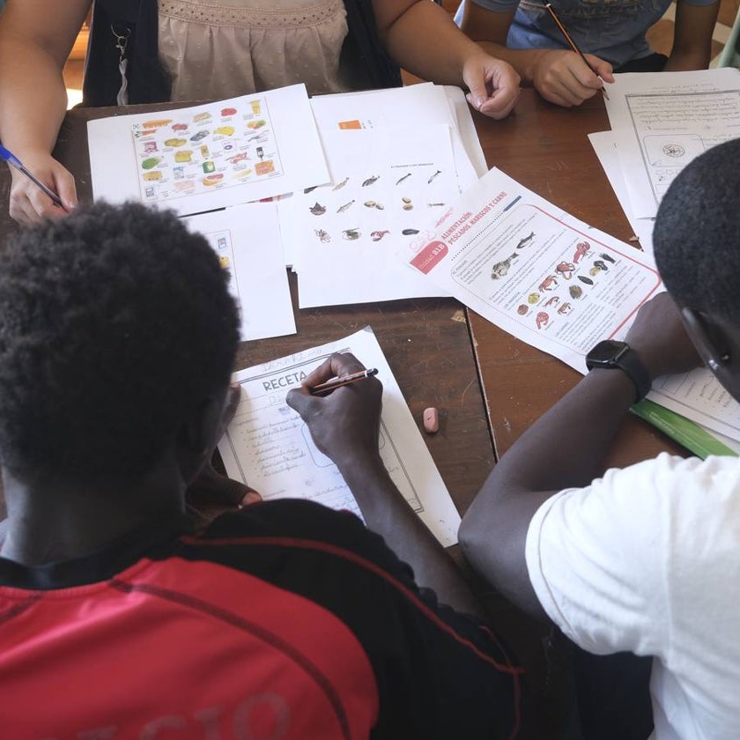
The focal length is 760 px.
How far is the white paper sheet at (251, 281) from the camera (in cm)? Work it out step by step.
Edges: (230, 207), (253, 340)
Actual size: about 18.1 cm
Size in the image = sqrt((253 - 230)^2 + (340 - 207)^2) = 135 px
Distance = focal length * actual size / size in the image = 760 * 18.1 / 135 = 101.9 cm
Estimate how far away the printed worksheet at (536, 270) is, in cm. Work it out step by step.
Edges: (442, 217), (631, 325)
Actual size: about 29.3 cm
Size in the image = sqrt((631 - 442)^2 + (325 - 217)^2) = 218 px
Distance = focal length * actual size / size in the image = 760 * 29.3 / 218 = 102.1 cm
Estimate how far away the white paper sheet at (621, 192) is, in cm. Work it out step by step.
Edges: (595, 132), (651, 254)
Actual size: about 20.0 cm
Size in the image = sqrt((651 - 595)^2 + (254 - 132)^2) = 134 px
Distance = focal length * actual size / size in the image = 760 * 20.0 / 134 = 113.4 cm
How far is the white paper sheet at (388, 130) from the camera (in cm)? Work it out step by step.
Edges: (324, 151), (477, 132)
Actual size: about 24.5 cm
Size in the image = sqrt((477 - 324)^2 + (151 - 132)^2) = 154 px
Distance = focal length * actual size / size in the image = 760 * 24.5 / 154 = 120.9 cm
